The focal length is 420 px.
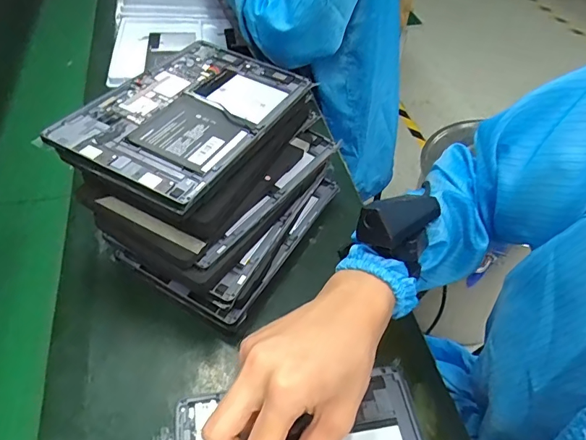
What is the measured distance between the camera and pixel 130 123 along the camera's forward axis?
1.421 feet

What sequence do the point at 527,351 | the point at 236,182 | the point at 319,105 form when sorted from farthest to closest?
1. the point at 319,105
2. the point at 236,182
3. the point at 527,351

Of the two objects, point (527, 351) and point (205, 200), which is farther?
point (205, 200)

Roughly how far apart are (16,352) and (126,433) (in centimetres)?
15.1

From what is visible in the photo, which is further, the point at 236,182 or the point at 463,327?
the point at 463,327

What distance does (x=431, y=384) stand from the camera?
451 mm

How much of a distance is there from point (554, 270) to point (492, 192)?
0.10 metres

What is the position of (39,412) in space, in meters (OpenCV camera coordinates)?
(-0.237, 0.180, 0.396)

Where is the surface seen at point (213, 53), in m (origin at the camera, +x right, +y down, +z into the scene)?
(-0.104, -0.219, 0.557)

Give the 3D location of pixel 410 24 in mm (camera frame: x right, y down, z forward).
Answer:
(507, -841, 1824)

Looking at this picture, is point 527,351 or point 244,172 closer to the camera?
point 527,351

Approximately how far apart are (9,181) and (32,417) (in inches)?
14.93

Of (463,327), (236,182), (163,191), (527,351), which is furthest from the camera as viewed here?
(463,327)

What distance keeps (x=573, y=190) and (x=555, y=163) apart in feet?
0.08

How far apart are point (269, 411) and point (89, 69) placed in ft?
2.60

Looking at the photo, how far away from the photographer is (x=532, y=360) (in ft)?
1.02

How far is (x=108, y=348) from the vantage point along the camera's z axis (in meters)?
0.43

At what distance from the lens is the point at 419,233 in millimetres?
327

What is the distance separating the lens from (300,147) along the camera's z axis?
543 millimetres

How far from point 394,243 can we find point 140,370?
0.28 metres

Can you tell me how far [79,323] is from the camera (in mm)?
448

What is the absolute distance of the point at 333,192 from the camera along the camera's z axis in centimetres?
57.8

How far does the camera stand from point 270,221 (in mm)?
474
